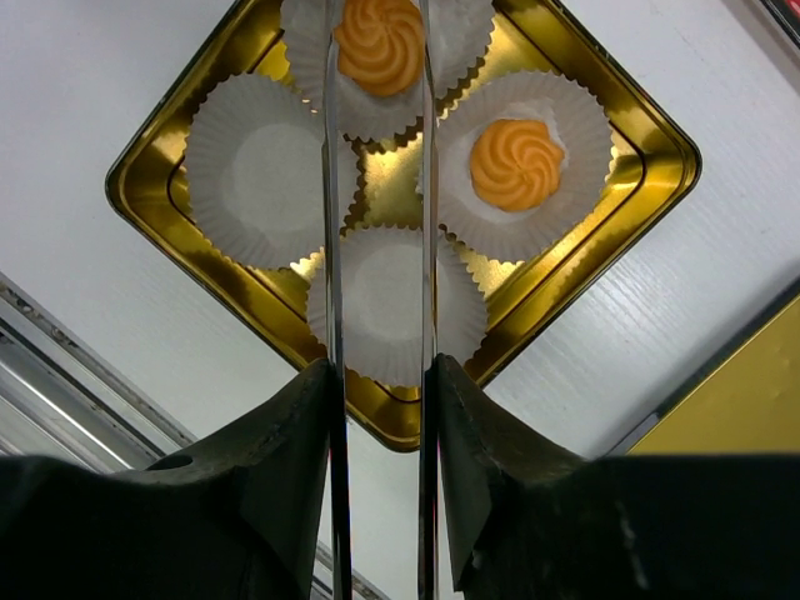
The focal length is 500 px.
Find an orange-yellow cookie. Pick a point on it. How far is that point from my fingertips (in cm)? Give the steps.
Where the fingertips would meet: pixel (384, 367), depth ≈ 14.9 cm
Orange-yellow cookie: pixel (515, 159), depth ≈ 21.5 cm
Ahead = object depth - fingertip depth = 21.5 - 14.9 = 6.6 cm
Right of the fingertips ≈ 5.5 cm
Down from the fingertips ≈ -8.2 cm
Total distance = √(ahead² + right² + down²) = √(6.6² + 5.5² + (-8.2)²) = 11.9 cm
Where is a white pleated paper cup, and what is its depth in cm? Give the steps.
Pixel: (254, 143)
Edges: (253, 74), (255, 266)
Size in the image = √((255 - 253)² + (266 - 74)²) = 192 px
Physical size ≈ 8.0 cm
Depth = focal length × physical size / size in the image = 500 × 8.0 / 192 = 20.8 cm
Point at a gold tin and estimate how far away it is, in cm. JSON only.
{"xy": [538, 36], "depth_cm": 20.5}
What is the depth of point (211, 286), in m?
0.203
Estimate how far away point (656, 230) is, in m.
0.236
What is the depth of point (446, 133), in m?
0.213
